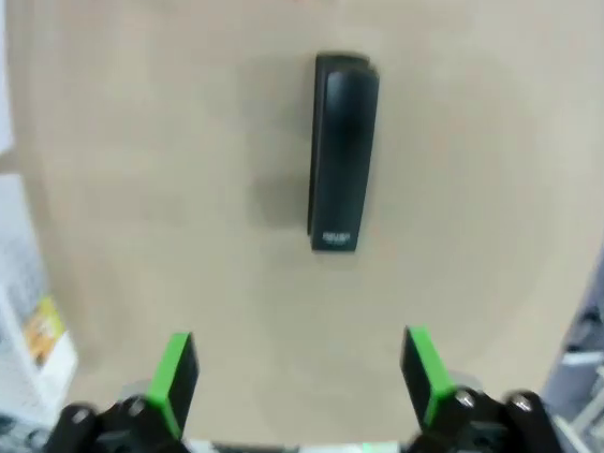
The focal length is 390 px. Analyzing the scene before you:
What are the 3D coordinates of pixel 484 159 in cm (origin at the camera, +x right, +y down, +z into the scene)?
(12.8, -4.7, 25.1)

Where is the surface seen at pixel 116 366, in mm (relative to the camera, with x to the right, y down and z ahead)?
(-175, 132, 323)

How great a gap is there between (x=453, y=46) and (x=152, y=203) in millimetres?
229

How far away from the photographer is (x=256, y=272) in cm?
28.3

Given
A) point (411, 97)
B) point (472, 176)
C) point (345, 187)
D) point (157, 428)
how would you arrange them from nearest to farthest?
point (157, 428)
point (345, 187)
point (411, 97)
point (472, 176)

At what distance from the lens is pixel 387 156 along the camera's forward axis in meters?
0.250

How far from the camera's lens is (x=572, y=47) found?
215 millimetres

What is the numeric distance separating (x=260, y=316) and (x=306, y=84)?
176 millimetres

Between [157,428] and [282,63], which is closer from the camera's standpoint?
[157,428]

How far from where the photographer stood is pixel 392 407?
346 mm

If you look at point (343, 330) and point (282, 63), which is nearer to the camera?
point (282, 63)

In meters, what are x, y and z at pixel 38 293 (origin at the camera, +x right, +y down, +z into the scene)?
(-0.215, 0.055, 0.264)

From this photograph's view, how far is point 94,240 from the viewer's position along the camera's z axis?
0.271 meters

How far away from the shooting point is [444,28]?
21.5cm

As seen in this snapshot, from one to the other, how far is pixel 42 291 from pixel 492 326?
390mm

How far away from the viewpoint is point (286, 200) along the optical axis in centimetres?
26.2

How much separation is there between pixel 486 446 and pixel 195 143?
0.229 meters

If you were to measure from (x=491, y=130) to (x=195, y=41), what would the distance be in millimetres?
205

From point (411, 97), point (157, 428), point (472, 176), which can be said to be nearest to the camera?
point (157, 428)

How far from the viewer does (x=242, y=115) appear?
238mm

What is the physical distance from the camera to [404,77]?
229 mm

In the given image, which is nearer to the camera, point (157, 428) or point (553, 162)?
point (157, 428)

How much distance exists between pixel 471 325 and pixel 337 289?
127mm
